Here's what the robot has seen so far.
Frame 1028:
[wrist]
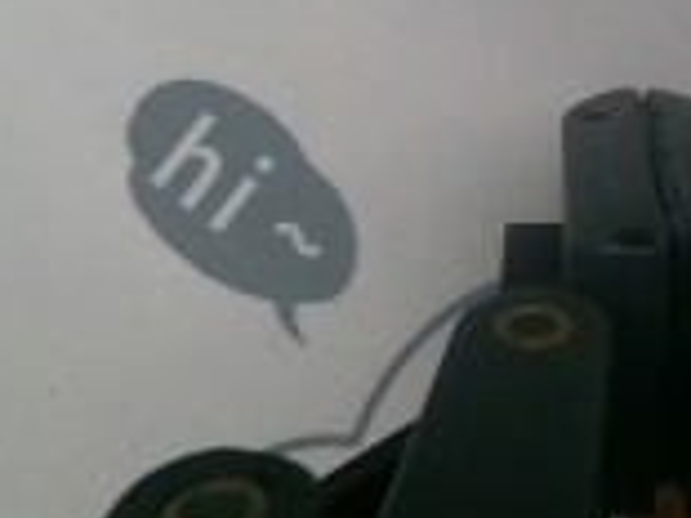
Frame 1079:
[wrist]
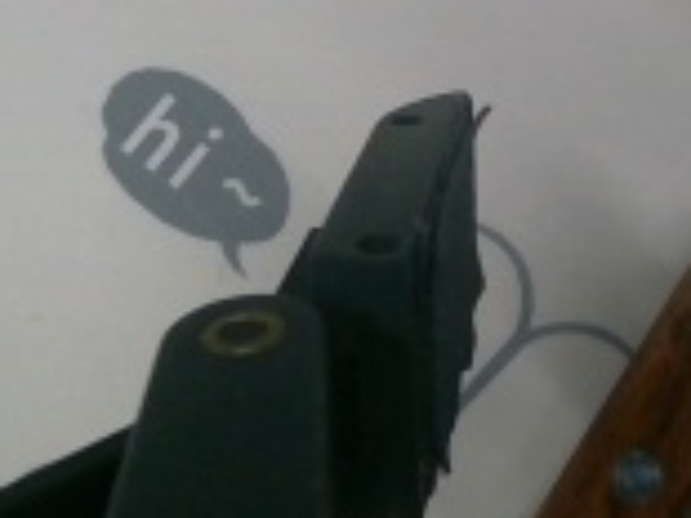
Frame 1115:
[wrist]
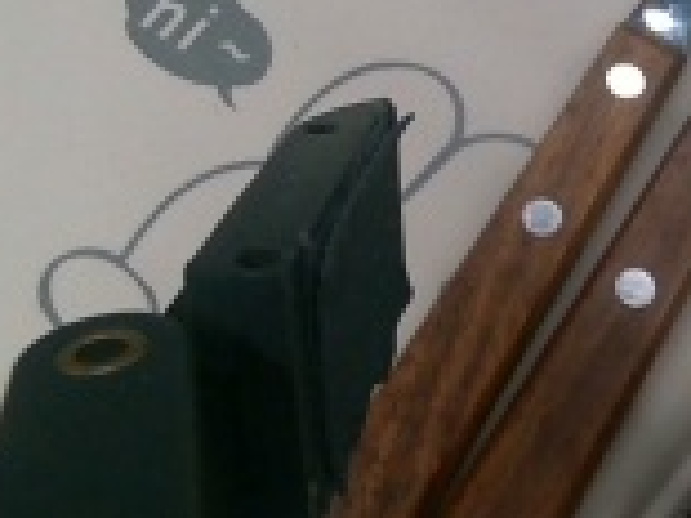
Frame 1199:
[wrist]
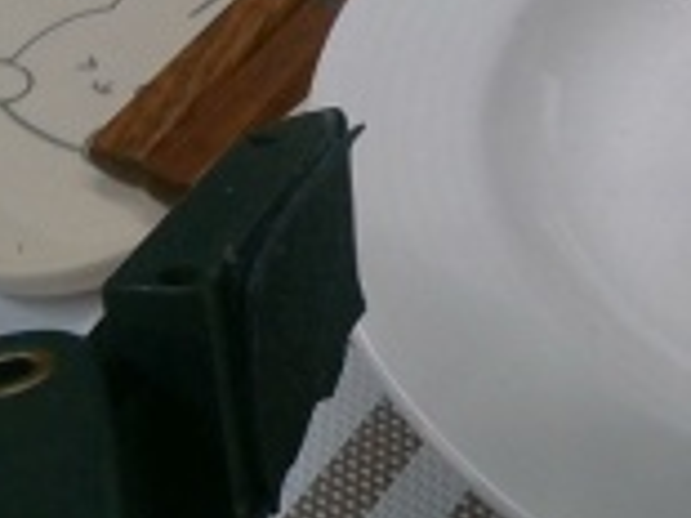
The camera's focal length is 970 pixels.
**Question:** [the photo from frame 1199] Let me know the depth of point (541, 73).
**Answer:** It's 18.5 centimetres away.

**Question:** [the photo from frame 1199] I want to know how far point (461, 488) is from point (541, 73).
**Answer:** I get 8.0 centimetres.

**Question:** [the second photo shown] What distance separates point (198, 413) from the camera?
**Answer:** Point (198, 413) sits about 6.9 centimetres away.

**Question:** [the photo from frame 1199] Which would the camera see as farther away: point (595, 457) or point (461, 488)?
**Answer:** Point (461, 488), it's more distant.

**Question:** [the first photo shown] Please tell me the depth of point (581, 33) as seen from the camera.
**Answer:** Approximately 10.8 centimetres.

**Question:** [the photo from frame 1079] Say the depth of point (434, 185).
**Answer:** Point (434, 185) sits about 8.5 centimetres away.

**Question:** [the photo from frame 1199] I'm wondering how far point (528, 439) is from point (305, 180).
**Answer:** The distance is about 5.5 centimetres.

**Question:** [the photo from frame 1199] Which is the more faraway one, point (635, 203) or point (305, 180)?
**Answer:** point (635, 203)

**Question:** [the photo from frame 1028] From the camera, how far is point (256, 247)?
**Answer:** The depth is 11.4 centimetres.

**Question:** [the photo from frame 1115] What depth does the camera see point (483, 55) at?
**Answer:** The camera is 16.4 centimetres from point (483, 55).

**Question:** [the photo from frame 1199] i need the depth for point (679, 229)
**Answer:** 16.9 centimetres, roughly.

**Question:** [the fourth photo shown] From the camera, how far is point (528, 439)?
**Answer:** Depth: 12.5 centimetres.

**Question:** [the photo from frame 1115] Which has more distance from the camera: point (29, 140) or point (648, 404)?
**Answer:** Looks like point (29, 140).

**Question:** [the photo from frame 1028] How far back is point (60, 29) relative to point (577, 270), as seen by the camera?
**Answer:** Something like 4.8 centimetres.

